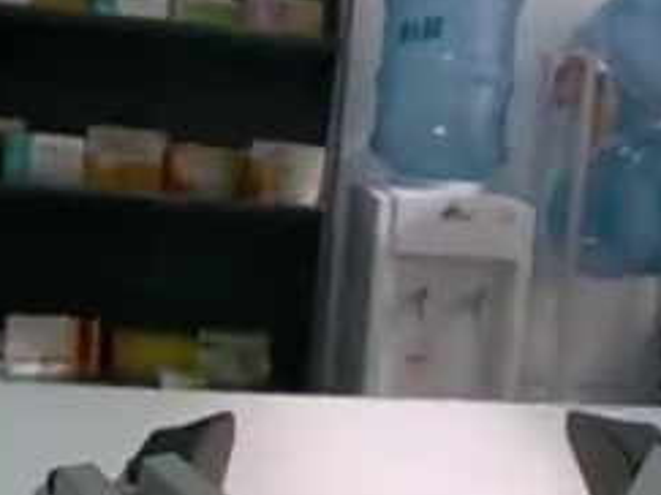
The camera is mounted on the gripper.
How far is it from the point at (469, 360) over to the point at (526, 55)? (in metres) 0.69 m
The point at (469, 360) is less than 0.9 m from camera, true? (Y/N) N
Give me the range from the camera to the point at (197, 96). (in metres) 1.84 m
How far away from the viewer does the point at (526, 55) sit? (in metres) 1.91 m
